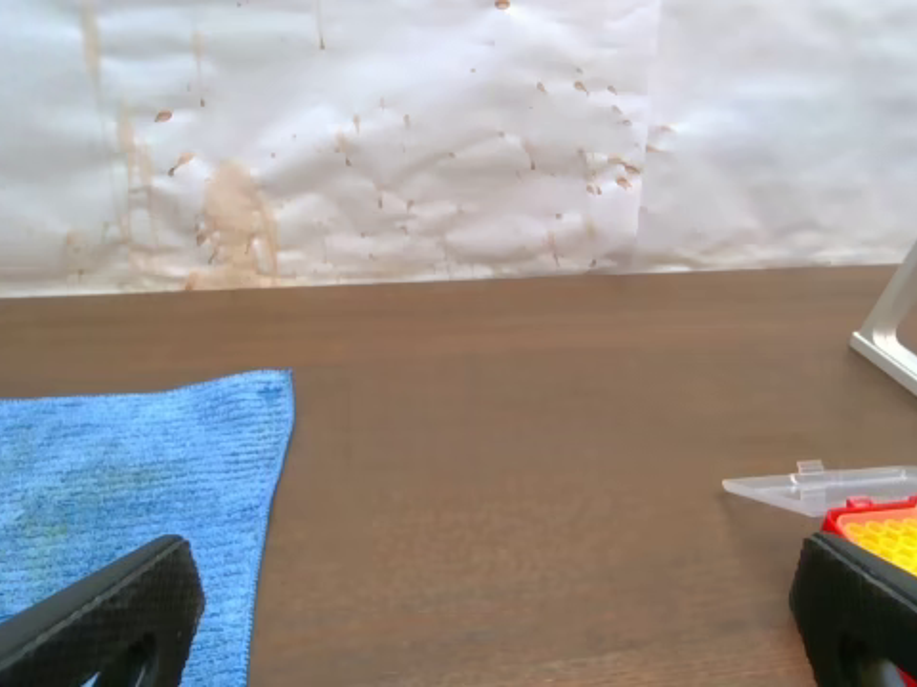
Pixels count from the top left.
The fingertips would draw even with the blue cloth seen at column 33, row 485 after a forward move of 0.189 m.
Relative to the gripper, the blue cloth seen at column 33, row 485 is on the left.
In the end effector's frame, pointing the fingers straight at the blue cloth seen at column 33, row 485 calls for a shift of 0.268 m left and 0.153 m down.
